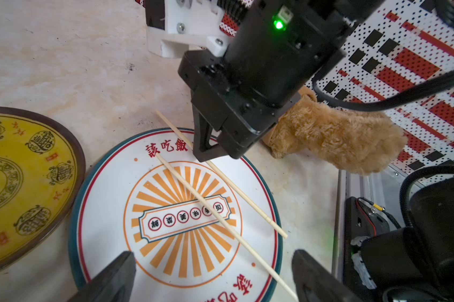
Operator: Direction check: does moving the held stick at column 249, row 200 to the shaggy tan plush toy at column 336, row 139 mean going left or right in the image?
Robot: Right.
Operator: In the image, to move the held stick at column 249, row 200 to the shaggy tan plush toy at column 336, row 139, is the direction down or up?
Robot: Up.
